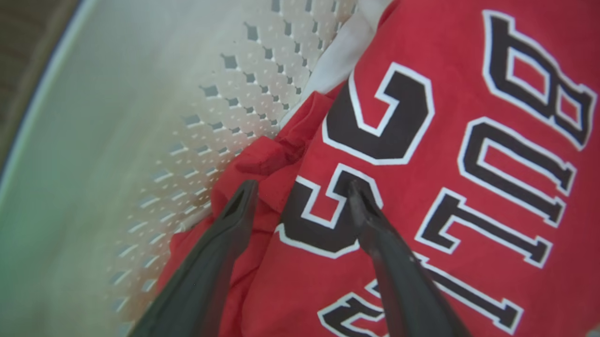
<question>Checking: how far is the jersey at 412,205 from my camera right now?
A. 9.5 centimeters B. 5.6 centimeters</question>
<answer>A</answer>
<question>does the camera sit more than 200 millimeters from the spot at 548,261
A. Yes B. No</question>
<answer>B</answer>
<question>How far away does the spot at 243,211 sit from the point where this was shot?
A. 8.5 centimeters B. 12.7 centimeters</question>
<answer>A</answer>
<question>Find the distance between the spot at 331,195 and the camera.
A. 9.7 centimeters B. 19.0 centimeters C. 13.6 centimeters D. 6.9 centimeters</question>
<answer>A</answer>
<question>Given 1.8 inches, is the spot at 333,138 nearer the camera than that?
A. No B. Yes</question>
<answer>A</answer>
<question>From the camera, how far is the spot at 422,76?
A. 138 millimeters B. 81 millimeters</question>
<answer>B</answer>
